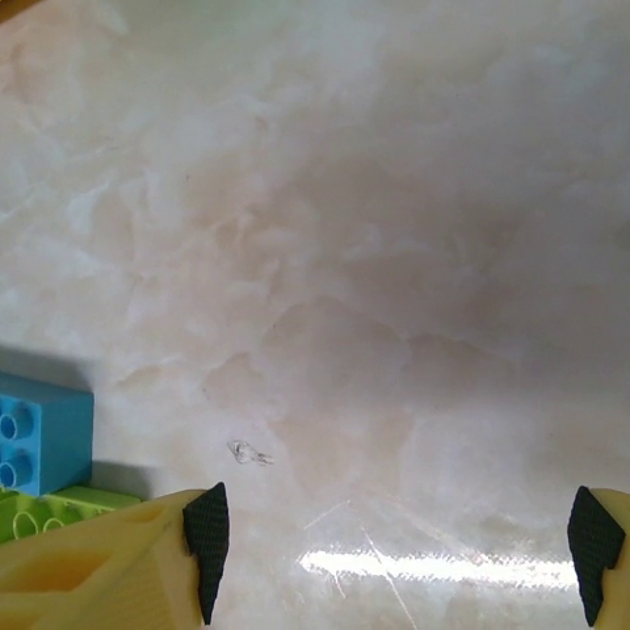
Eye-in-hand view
distance from fingertips to the blue brick @ column 33, row 425:
13.9 centimetres.
side offset from the jaws to the lime green brick @ column 19, row 515:
13.5 centimetres left.
axial distance tip to the lime green brick @ column 19, row 515:
6.6 centimetres.
Vertical direction from the gripper axis to the lime green brick @ column 19, row 515 in wrist view:
Down.
